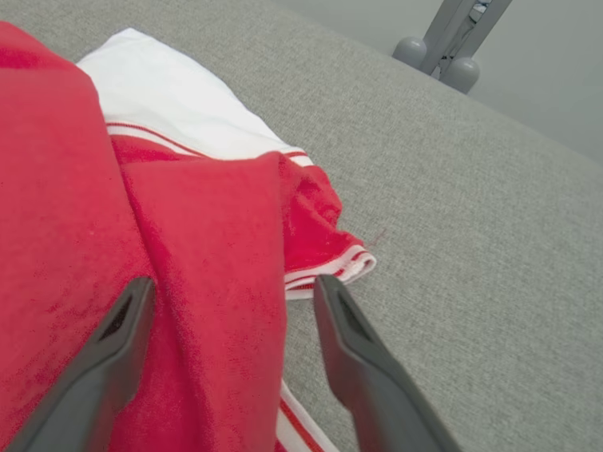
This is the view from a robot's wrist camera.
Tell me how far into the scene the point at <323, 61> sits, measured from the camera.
27.6 cm
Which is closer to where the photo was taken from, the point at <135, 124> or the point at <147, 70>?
the point at <135, 124>
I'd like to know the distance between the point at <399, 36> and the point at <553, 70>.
18.0 cm
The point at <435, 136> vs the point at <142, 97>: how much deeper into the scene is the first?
8.0 cm
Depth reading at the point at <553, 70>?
51.1 cm
